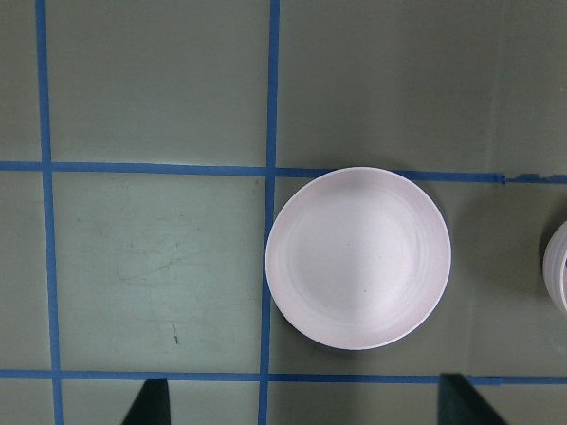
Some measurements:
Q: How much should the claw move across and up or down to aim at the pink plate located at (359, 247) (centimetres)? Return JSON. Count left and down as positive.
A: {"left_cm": -9.2, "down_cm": -0.2}
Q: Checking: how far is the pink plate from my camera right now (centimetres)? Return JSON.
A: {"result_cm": 49.3}
